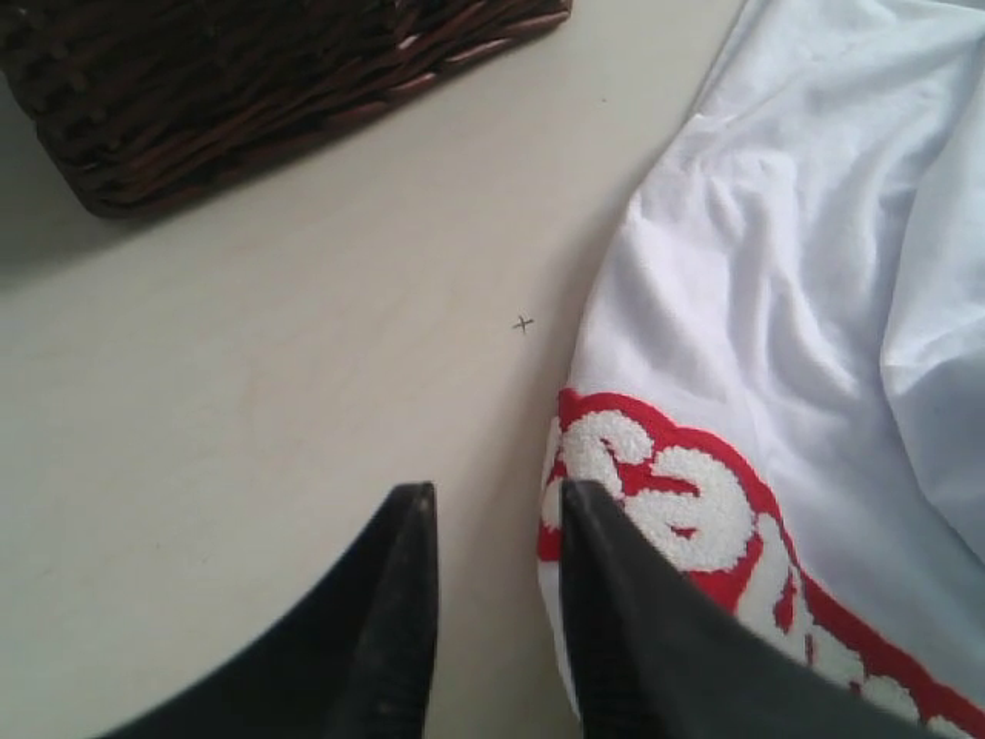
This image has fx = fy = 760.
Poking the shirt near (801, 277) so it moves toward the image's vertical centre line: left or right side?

Right

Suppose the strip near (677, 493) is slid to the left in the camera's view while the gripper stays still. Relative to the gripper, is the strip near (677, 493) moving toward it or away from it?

Toward it

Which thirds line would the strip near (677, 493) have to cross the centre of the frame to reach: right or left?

Left

